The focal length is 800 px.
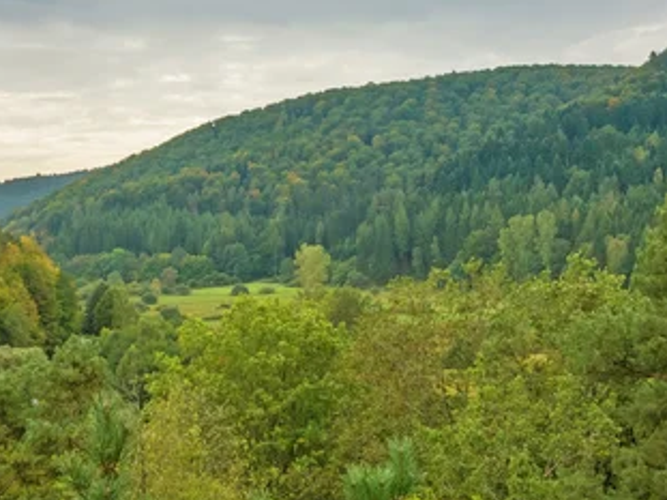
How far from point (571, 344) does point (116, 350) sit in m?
54.7

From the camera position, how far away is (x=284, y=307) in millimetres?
30401

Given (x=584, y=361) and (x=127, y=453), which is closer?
(x=127, y=453)

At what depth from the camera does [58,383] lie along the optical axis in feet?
76.8

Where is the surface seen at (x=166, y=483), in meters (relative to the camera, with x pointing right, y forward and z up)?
(-4.28, 20.75, -5.93)

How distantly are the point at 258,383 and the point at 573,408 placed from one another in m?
10.9

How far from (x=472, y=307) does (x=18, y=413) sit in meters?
19.0

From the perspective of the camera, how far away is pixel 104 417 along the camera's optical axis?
6.97 metres

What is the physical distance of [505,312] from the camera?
2871cm

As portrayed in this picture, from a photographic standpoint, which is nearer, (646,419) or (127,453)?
(127,453)

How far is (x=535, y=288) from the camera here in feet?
101

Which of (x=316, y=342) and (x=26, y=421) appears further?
(x=316, y=342)

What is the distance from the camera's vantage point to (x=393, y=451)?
23.4 ft

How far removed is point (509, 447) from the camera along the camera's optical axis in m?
19.7

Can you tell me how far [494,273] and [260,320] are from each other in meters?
12.8

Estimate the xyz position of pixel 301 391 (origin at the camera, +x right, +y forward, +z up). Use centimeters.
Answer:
(-111, 2745, -477)

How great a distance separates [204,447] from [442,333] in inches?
383

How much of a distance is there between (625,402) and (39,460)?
1694 cm

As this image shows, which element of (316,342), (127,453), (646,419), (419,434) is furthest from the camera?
(316,342)

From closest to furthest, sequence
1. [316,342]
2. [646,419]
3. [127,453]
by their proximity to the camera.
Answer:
1. [127,453]
2. [646,419]
3. [316,342]

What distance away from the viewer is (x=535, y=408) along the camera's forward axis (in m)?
21.3

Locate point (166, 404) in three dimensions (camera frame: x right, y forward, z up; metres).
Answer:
(-4.99, 24.01, -4.57)

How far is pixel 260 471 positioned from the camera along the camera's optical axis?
85.0 ft
